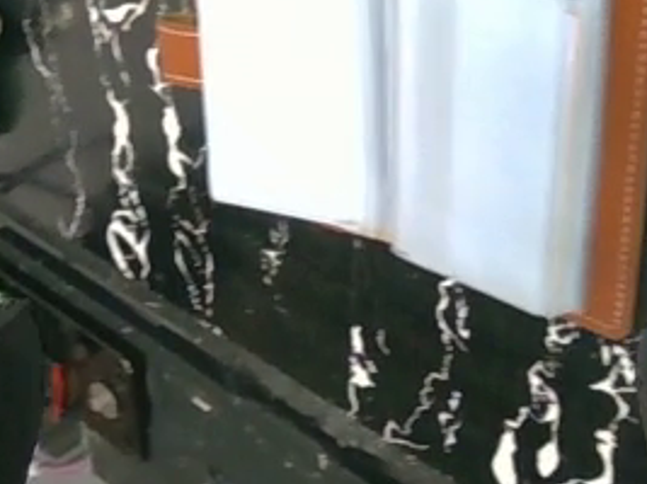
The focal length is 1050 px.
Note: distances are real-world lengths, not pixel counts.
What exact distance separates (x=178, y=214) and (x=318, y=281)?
7.7 cm

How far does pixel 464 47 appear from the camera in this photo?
27.1cm

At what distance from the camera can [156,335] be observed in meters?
0.483

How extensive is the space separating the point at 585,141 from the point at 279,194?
4.42 inches

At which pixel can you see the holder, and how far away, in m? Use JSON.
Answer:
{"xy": [291, 78], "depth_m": 0.317}

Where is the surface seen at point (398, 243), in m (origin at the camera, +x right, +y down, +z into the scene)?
(0.023, 0.000, 0.323)

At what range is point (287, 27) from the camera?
0.310 m

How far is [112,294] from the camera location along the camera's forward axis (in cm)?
49.6

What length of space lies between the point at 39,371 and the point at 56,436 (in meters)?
0.459

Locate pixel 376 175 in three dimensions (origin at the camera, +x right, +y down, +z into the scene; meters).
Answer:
(0.016, -0.020, 0.318)

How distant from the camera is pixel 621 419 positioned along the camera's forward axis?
30.7 cm

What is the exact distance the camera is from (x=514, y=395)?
0.333 metres

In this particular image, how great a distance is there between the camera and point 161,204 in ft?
1.411

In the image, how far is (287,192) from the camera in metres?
0.340

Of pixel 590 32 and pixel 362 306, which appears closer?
pixel 590 32

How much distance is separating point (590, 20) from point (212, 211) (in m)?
0.197
